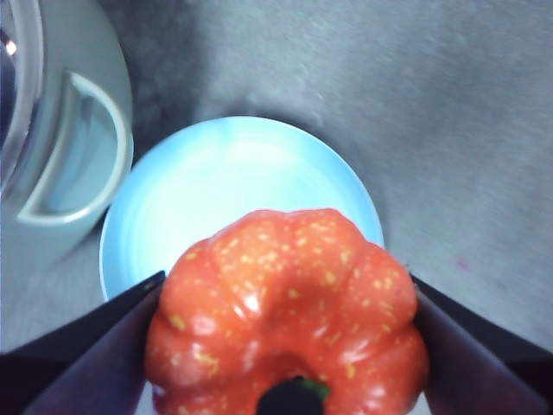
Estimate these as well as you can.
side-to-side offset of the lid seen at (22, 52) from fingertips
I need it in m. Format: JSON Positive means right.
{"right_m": -0.108}
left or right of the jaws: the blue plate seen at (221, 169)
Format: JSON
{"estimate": "left"}
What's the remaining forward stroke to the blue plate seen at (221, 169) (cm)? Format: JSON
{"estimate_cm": 17.4}
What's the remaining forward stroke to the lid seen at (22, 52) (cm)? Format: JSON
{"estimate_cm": 5.8}
